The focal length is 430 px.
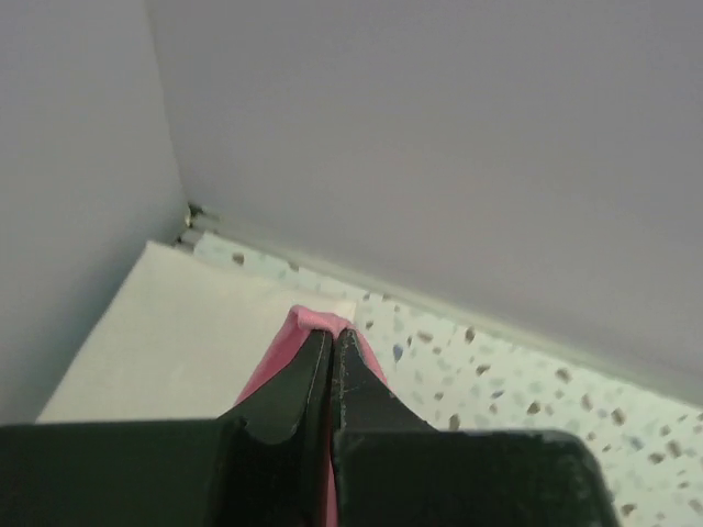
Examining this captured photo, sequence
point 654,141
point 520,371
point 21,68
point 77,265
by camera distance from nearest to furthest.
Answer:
point 21,68 < point 654,141 < point 77,265 < point 520,371

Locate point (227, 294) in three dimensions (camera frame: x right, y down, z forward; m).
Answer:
(-0.148, 0.031, 0.484)

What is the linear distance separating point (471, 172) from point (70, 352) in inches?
19.00

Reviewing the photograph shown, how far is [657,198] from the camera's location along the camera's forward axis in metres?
0.391

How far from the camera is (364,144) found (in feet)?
1.462

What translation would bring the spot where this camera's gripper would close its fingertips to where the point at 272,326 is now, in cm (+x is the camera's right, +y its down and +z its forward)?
(-8.4, 4.0, 31.4)

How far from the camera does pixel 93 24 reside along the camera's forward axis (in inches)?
13.98

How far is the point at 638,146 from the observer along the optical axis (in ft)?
1.182

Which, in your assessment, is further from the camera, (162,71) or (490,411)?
(490,411)

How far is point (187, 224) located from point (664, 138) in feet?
1.859

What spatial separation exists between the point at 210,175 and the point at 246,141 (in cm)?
9.3

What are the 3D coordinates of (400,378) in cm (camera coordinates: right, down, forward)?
(5.0, 13.2, 50.8)

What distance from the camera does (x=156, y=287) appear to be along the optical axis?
1.582ft

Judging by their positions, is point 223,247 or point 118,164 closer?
point 118,164

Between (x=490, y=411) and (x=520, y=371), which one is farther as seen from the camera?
(x=520, y=371)

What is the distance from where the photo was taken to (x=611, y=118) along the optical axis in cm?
35.0

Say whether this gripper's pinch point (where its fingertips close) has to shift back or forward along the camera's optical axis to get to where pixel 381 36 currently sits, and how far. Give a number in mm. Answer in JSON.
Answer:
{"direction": "forward", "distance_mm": 209}

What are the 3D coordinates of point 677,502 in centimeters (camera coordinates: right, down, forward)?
(35.6, 26.3, 47.5)

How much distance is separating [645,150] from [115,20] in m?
0.476

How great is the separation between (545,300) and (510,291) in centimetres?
4.4

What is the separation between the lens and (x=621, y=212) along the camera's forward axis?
0.413 meters

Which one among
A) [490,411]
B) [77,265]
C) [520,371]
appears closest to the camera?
[77,265]

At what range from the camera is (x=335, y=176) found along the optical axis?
490 mm

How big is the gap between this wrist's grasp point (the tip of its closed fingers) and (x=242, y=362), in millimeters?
313

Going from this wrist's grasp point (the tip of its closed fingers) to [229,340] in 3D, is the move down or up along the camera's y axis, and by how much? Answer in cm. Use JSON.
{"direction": "down", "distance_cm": 5.3}

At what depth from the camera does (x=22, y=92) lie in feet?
1.035

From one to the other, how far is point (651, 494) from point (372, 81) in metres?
0.536
